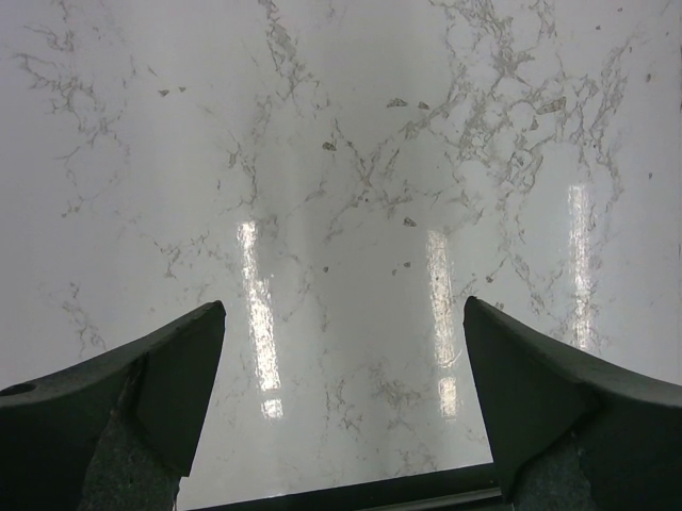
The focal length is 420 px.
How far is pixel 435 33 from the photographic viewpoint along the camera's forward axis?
316mm

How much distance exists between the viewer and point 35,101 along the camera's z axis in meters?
0.292

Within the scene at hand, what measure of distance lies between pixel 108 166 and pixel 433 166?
9.57 inches

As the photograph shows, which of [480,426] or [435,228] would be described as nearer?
[435,228]

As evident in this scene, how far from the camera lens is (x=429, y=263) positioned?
0.336 m

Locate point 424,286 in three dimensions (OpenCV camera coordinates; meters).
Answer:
(0.063, 0.024, 0.338)

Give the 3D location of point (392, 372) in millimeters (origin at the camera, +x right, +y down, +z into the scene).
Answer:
(37, 95, 344)

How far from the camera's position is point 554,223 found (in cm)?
34.4

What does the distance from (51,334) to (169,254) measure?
107 millimetres

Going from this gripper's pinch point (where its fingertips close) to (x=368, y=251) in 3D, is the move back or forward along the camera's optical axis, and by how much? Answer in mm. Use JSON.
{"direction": "forward", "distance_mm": 181}

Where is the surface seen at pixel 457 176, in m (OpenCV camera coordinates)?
(0.088, -0.064, 0.331)

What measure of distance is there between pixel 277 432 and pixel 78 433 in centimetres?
29.4

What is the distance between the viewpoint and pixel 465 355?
0.349m

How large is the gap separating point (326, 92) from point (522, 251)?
0.202m

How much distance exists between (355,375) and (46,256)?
25.1 centimetres

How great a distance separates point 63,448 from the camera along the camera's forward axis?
65 millimetres

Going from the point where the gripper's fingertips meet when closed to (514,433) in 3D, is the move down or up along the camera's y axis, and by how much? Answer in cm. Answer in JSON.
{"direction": "down", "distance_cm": 2.6}

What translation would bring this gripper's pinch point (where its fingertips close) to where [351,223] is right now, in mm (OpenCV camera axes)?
(5, -45, 177)

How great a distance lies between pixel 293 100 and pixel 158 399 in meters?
0.261

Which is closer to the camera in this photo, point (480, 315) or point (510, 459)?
point (510, 459)

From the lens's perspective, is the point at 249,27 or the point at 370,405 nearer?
the point at 249,27

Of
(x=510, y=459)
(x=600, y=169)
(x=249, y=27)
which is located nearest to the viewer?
(x=510, y=459)

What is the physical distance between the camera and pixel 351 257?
0.329 m

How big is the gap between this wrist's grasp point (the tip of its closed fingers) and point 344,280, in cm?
18.1

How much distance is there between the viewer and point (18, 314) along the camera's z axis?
1.007 ft

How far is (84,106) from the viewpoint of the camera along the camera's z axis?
296mm

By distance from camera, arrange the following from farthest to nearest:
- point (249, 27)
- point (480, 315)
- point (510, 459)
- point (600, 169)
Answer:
point (600, 169)
point (249, 27)
point (480, 315)
point (510, 459)
